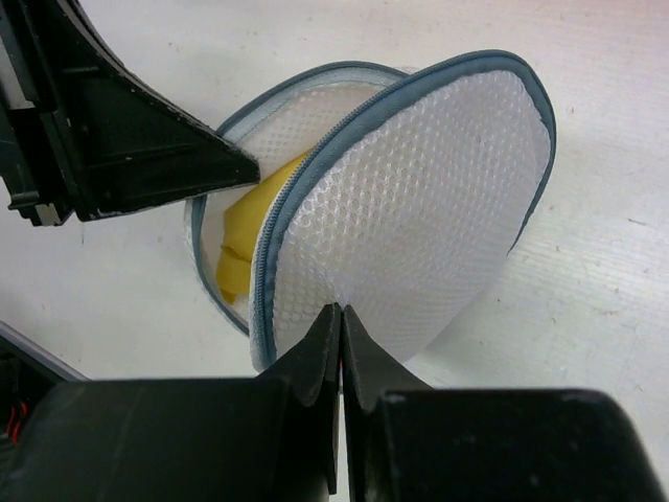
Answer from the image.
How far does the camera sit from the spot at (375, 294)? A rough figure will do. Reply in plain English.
I'd say 15 centimetres.
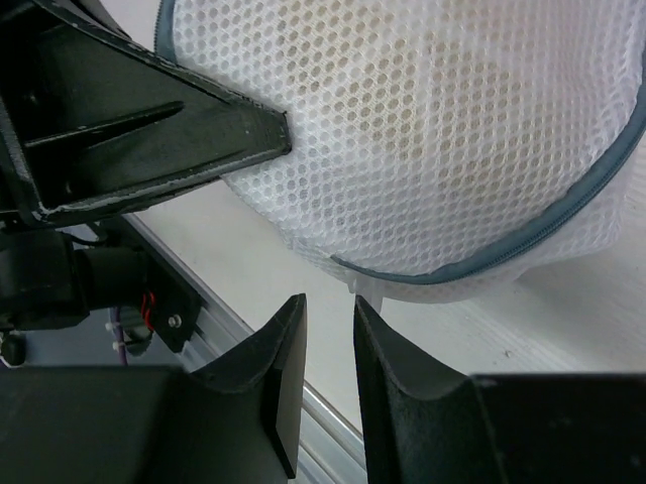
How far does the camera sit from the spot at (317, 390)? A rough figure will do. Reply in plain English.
I'd say 31 centimetres.
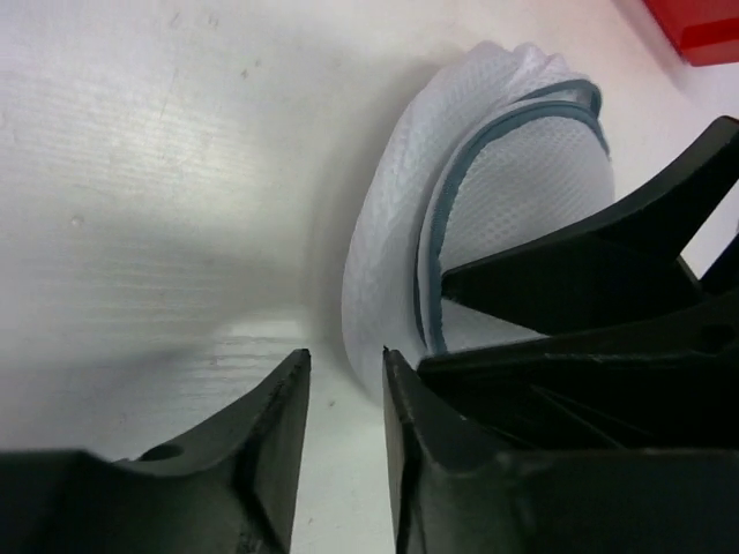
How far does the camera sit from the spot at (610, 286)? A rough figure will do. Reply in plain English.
I'd say 18 centimetres.
